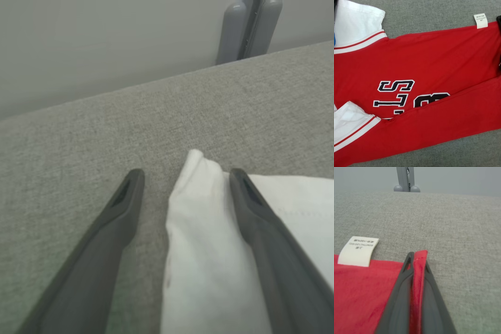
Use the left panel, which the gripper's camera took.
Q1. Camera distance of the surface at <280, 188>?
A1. approx. 10 centimeters

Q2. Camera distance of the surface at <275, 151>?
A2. approx. 11 centimeters

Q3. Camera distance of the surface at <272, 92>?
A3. approx. 13 centimeters

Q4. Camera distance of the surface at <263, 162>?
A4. approx. 11 centimeters

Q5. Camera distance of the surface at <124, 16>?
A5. approx. 32 centimeters

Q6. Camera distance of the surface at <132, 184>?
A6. approx. 9 centimeters

